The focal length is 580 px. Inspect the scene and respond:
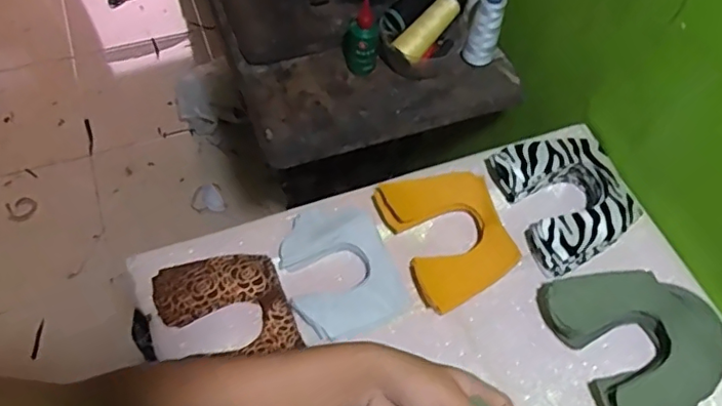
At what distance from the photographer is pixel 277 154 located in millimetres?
772

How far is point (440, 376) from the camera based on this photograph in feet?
1.383

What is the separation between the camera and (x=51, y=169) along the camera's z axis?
5.468ft

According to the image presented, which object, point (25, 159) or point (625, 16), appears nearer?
point (625, 16)

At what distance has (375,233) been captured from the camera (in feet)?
2.234

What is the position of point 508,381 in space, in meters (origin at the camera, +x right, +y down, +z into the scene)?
(0.157, 0.191, 0.620)

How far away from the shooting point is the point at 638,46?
2.287ft

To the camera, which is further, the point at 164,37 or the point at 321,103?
the point at 164,37

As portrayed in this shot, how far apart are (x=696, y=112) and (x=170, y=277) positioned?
1.943 feet

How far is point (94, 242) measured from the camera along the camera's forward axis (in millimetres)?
1521

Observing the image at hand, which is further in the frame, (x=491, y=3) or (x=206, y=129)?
(x=206, y=129)

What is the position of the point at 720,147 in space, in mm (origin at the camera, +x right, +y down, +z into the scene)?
(372, -58, 603)

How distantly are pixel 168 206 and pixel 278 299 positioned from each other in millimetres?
1067

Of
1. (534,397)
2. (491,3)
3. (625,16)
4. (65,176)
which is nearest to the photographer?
(534,397)

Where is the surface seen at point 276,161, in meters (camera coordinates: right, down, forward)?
(-0.112, -0.055, 0.767)

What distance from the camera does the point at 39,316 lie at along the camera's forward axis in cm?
143.1

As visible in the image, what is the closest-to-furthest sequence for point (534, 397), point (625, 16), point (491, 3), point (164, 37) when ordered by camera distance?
point (534, 397), point (625, 16), point (491, 3), point (164, 37)

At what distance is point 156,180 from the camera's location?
1.661m

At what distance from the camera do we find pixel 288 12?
35.89 inches

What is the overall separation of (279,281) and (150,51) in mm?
1538

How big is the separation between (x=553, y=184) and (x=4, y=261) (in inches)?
55.26

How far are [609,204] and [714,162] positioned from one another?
0.115 metres

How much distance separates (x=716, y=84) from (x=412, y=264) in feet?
1.205
